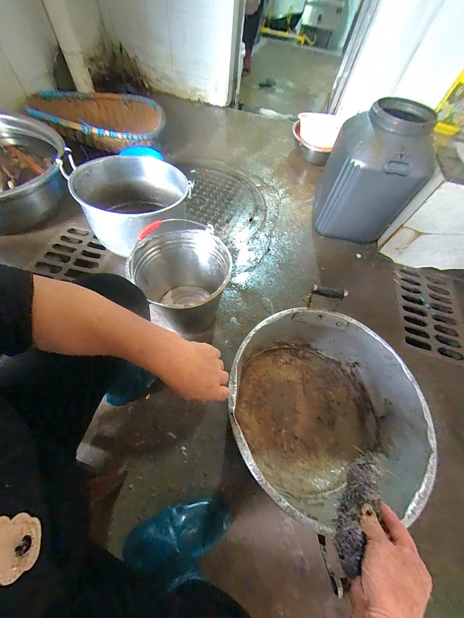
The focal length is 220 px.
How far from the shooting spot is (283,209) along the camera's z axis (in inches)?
48.30

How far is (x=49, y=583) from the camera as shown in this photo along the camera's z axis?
25.2cm

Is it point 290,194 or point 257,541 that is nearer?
point 257,541

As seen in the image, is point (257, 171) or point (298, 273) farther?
point (257, 171)

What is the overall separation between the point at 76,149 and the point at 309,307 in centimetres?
153.7

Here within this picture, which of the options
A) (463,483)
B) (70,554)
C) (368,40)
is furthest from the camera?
(368,40)

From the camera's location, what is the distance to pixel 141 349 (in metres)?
0.270

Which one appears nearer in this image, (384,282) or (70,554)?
(70,554)

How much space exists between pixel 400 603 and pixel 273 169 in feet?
5.559

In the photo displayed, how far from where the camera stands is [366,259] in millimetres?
1076

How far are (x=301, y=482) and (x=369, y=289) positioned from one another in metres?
0.845

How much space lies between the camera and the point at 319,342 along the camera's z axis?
2.330ft

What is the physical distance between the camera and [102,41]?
1.218 meters

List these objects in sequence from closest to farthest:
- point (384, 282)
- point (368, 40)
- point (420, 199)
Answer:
point (420, 199), point (384, 282), point (368, 40)

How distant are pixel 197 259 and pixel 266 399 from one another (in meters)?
0.552

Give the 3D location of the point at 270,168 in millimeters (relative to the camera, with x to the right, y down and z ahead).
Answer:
(243, -897, 1376)

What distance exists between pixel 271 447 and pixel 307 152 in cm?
163.2

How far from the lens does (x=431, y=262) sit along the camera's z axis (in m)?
1.033

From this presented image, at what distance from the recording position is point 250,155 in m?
1.466

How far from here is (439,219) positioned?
897 millimetres

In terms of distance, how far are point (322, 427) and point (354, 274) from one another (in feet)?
2.455

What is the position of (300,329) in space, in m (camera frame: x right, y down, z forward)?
(0.213, 0.065, 0.673)

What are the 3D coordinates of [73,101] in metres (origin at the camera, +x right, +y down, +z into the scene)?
(-0.983, -1.284, 1.336)
